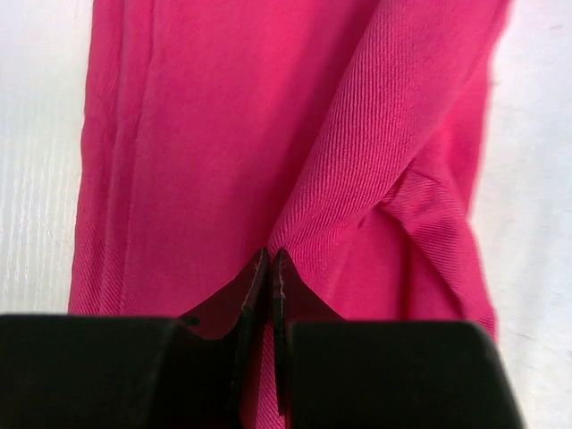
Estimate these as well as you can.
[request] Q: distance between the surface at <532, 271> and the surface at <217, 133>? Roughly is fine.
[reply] Around 8 in
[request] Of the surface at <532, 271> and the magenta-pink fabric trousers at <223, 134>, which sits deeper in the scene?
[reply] The surface at <532, 271>
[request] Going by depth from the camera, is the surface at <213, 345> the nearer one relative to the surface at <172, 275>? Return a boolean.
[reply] True
